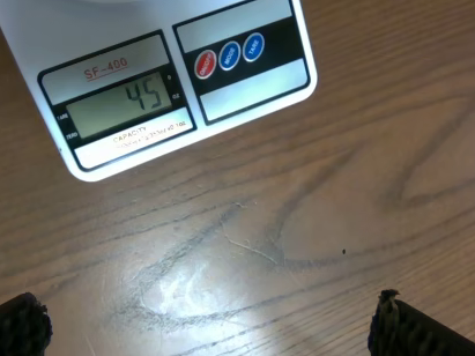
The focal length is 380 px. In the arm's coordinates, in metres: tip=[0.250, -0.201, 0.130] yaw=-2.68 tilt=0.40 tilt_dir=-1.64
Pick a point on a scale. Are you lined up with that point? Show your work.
Scale: pixel (176, 79)
Where the gripper would land: (163, 218)
Offset right in the image ≈ 0.005 m
Offset up in the image ≈ 0.080 m
Image right, in the arm's axes = (cos(yaw), sin(yaw)) = (cos(-2.68), sin(-2.68)) = (-0.895, -0.445)
Image up, in the arm's axes = (-sin(yaw), cos(yaw)) = (0.445, -0.895)
Move = offset right · image right + offset up · image up = 0.005 · (-0.895, -0.445) + 0.080 · (0.445, -0.895) = (0.031, -0.074) m
New position = tip + move = (0.250, -0.201) + (0.031, -0.074) = (0.281, -0.275) m
Length of the move = √(0.031² + (-0.074)²) = 0.080 m
Lined up (within 0.02 m)? 0.080 ≥ 0.02, so no
